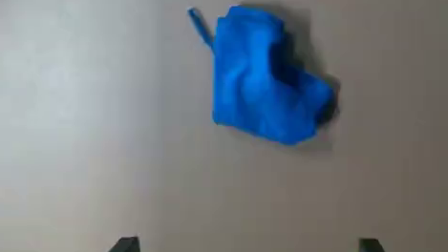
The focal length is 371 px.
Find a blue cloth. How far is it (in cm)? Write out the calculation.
Position in the image: (263, 86)
Edge pixels: (251, 7), (282, 143)
Span in pixels = √((282 - 251)² + (143 - 7)²) = 139 px
Real span ≈ 15.2 cm
Depth = focal length · real span / span in pixels = 371 · 15.2 / 139 = 40.6 cm
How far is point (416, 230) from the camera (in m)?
0.482
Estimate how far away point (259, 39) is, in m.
0.370
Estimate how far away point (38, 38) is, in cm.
42.6
